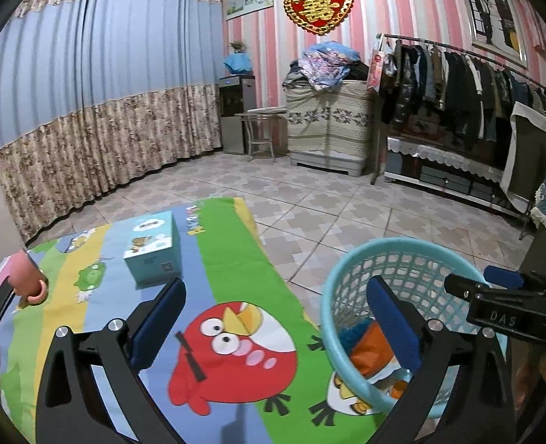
Question: Compute the depth of the spot at (377, 154) in camera coordinates.
Answer: Roughly 6.0 ft from the viewpoint.

Question: From this vantage point, how far off is the spot at (333, 49)?
Answer: Depth: 4.9 ft.

Question: the camera and the spot at (214, 76) less than 17 ft apart? Reply YES or NO.
Answer: YES

Question: Can you tell how far the spot at (356, 233) is from the camera?
Answer: About 3.8 ft from the camera.

Question: How far off is the spot at (337, 131) from whoever took this picture?
Answer: It's 5.8 ft away.

Question: Give me the range from the camera to the spot at (374, 305).
Answer: Its depth is about 0.3 ft.

Question: At what distance from the camera does the spot at (451, 191) appear?
Answer: It's 4.7 ft away.

